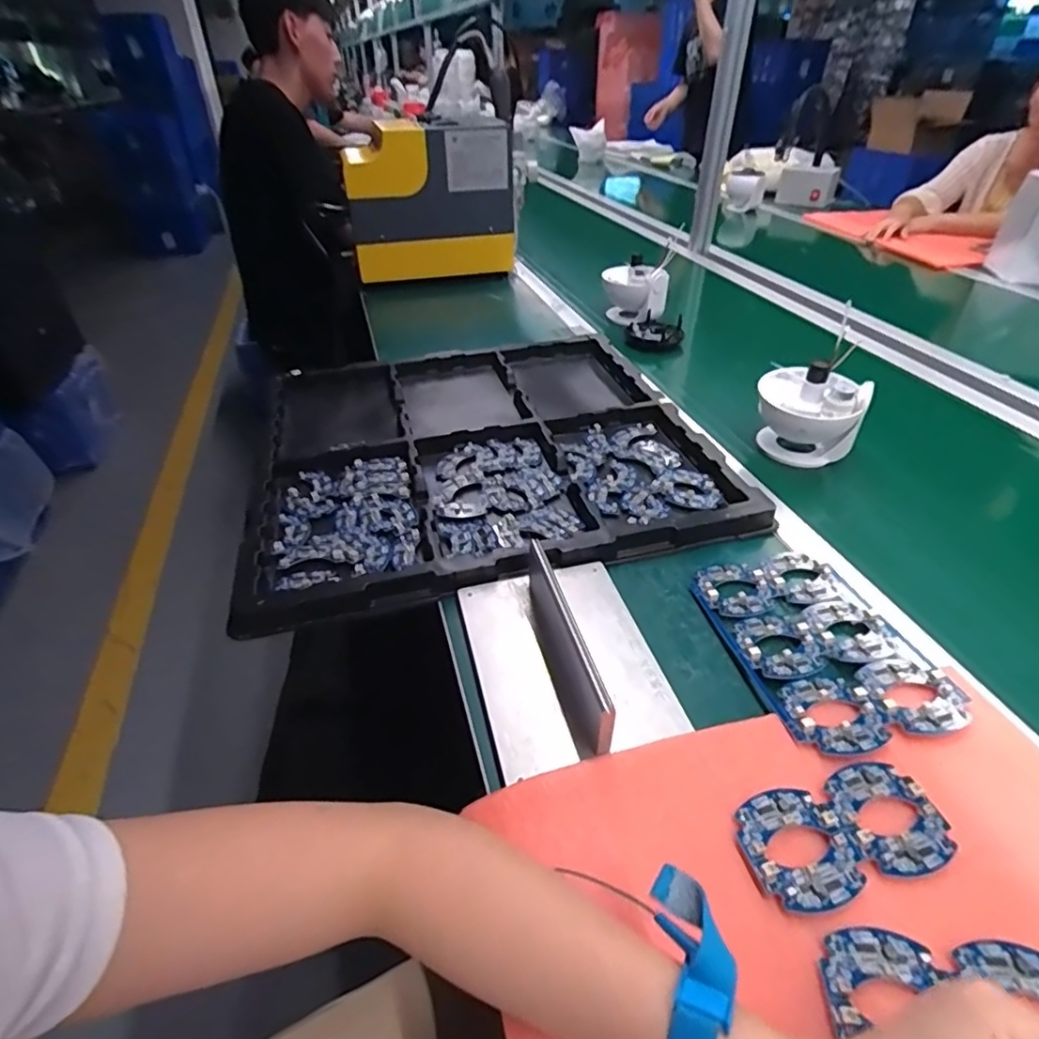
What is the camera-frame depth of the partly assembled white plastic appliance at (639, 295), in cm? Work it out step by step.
Edge pixels: (602, 282), (669, 282)
Actual span across the view ≈ 12.4 cm
Span in the image = 669 - 602 = 67 px
Focal length ≈ 590 px
Depth = focal length * actual span / span in the image = 590 * 12.4 / 67 = 109.2 cm
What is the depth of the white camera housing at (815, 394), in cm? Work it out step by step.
Edge pixels: (845, 304), (845, 457)
Actual span across the view ≈ 18.8 cm
Span in the image = 457 - 304 = 153 px
Depth = focal length * actual span / span in the image = 590 * 18.8 / 153 = 72.5 cm
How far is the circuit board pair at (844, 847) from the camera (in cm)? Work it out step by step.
Edge pixels: (748, 869), (931, 801)
Actual span across the view ≈ 12.1 cm
Span in the image = sqrt((931 - 748)^2 + (869 - 801)^2) = 195 px
Depth = focal length * actual span / span in the image = 590 * 12.1 / 195 = 36.6 cm
